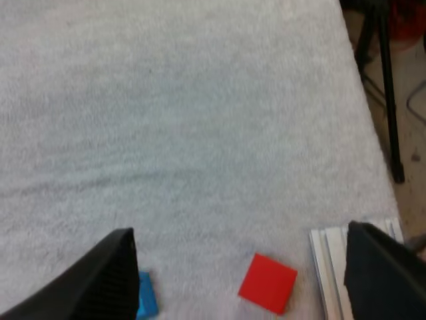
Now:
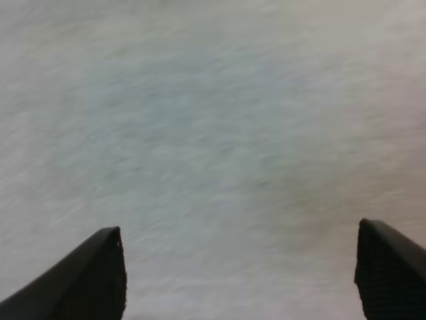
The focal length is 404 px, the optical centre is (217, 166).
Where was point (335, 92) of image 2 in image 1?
[212, 31]
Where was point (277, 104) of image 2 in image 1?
[175, 43]
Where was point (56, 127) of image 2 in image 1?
[21, 77]
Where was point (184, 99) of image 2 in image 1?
[112, 48]
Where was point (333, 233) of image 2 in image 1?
[217, 113]
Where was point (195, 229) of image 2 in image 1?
[125, 126]
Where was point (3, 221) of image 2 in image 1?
out of view
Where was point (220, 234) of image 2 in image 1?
[143, 126]
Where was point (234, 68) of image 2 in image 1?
[145, 25]
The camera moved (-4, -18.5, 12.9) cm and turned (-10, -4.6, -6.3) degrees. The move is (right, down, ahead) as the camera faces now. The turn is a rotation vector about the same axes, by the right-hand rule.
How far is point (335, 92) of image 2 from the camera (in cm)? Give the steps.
Match in image 1: (212, 31)
Lens distortion: small
Corrected for the turn = (212, 31) rotated by (10, 4.6, 6.3) degrees = (266, -52)
Disparity in y = -52 − 92 = -144 px
Pixels from centre = -52 − 166 = -218 px
Depth = (focal length × move down − pixels from centre × move ahead) ÷ disparity = (404 × (-18.5) − (-218) × 12.9) ÷ (-144) = (-7474 − (-2812.2)) ÷ (-144) = -4661.8 ÷ (-144) = 32.4 cm
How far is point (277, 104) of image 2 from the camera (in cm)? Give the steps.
Match in image 1: (175, 43)
Lens distortion: small
Corrected for the turn = (175, 43) rotated by (10, 4.6, 6.3) degrees = (224, -41)
Disparity in y = -41 − 104 = -145 px
Pixels from centre = -41 − 166 = -207 px
Depth = (focal length × move down − pixels from centre × move ahead) ÷ disparity = (404 × (-18.5) − (-207) × 12.9) ÷ (-145) = (-7474 − (-2670.3)) ÷ (-145) = -4803.7 ÷ (-145) = 33.1 cm
